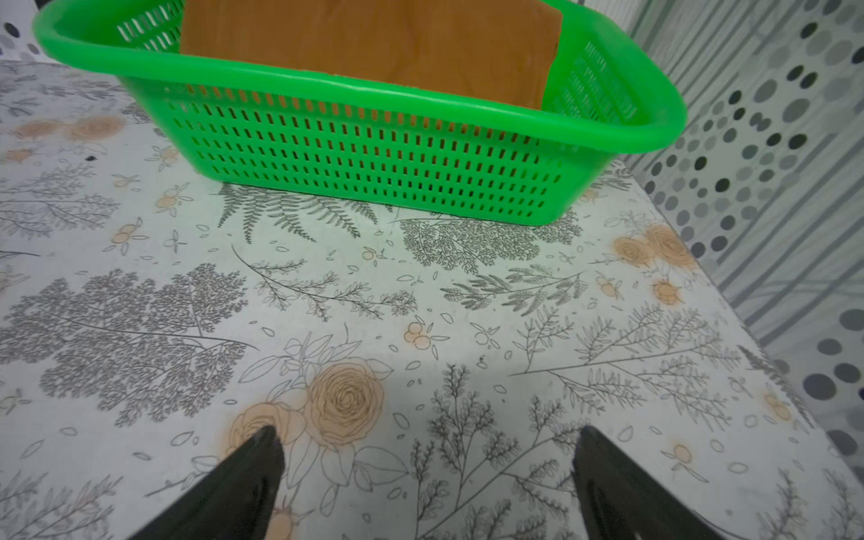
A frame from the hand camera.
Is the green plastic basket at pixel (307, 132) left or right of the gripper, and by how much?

Left 7.5 cm

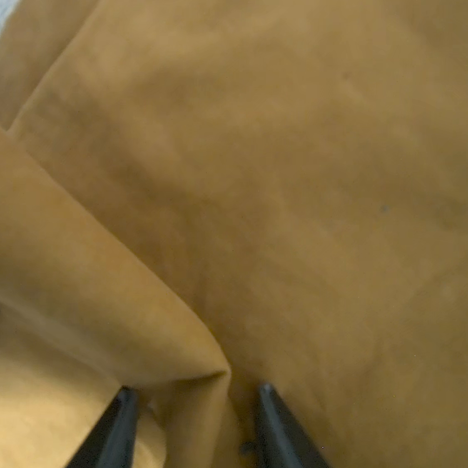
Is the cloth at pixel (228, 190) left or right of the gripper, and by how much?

Right 1.0 cm

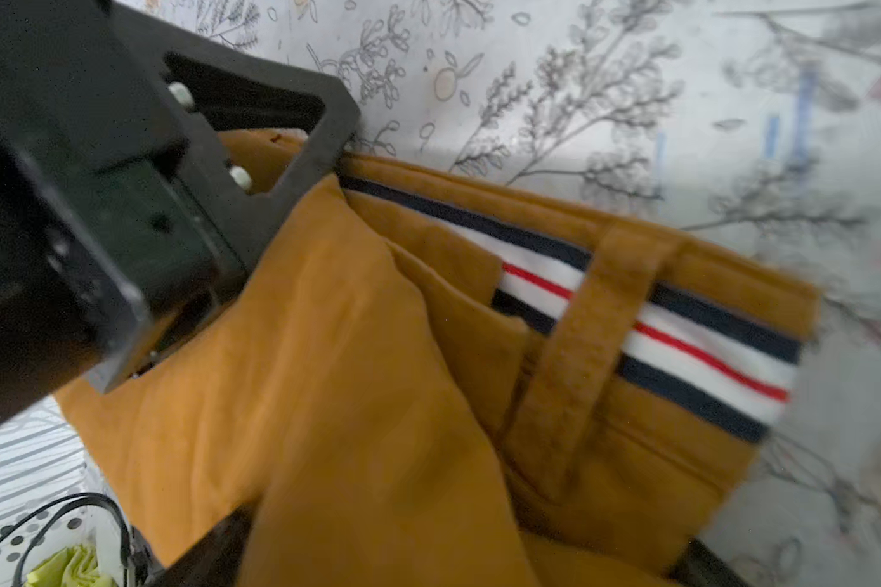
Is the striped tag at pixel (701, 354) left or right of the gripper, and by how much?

Right 4.7 cm

